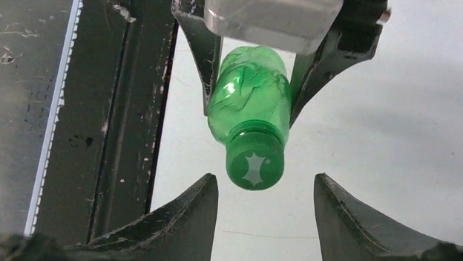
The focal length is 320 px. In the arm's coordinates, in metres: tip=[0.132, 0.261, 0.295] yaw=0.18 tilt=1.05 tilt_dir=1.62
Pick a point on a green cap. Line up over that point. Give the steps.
Green cap: pixel (255, 162)
Where the gripper would land: (259, 180)
Offset right in the image ≈ -0.003 m
Offset up in the image ≈ 0.009 m
Image right, in the arm's axes = (cos(yaw), sin(yaw)) = (cos(0.18), sin(0.18)) = (0.984, 0.179)
Image up, in the arm's axes = (-sin(yaw), cos(yaw)) = (-0.179, 0.984)
Move = offset right × image right + offset up × image up = -0.003 × (0.984, 0.179) + 0.009 × (-0.179, 0.984) = (-0.005, 0.008) m
Goal = tip + move = (0.132, 0.261) + (-0.005, 0.008) = (0.127, 0.269) m
Distance to move = √((-0.005)² + 0.008²) = 0.009 m
Lined up to begin with (within 0.02 m)? 0.009 < 0.02, so yes
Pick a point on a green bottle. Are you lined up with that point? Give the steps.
Green bottle: pixel (251, 99)
Where the gripper would land: (259, 180)
Offset right in the image ≈ 0.001 m
Offset up in the image ≈ 0.049 m
Image right, in the arm's axes = (cos(yaw), sin(yaw)) = (cos(0.18), sin(0.18)) = (0.984, 0.179)
Image up, in the arm's axes = (-sin(yaw), cos(yaw)) = (-0.179, 0.984)
Move = offset right × image right + offset up × image up = 0.001 × (0.984, 0.179) + 0.049 × (-0.179, 0.984) = (-0.008, 0.048) m
Goal = tip + move = (0.132, 0.261) + (-0.008, 0.048) = (0.124, 0.309) m
Distance to move = √((-0.008)² + 0.048²) = 0.049 m
Lined up (within 0.02 m)? 0.049 ≥ 0.02, so no
